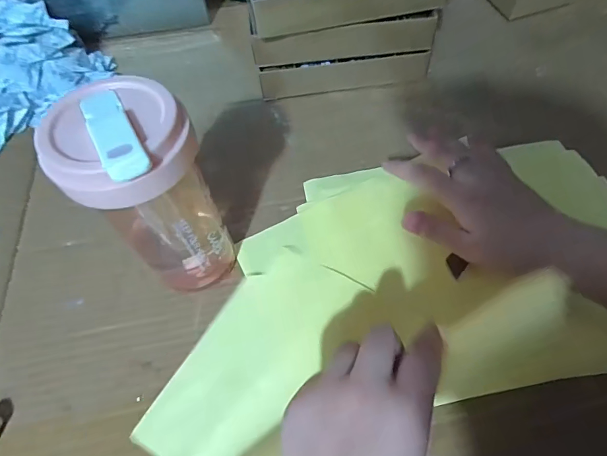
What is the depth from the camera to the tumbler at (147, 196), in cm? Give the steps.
Edge pixels: (57, 100), (228, 272)
Real span across the line of sight ≈ 18.1 cm
Apparent span = √((228 − 57)² + (272 − 100)²) = 243 px
Focal length ≈ 390 px
Depth = focal length × real span / apparent span = 390 × 18.1 / 243 = 29.0 cm
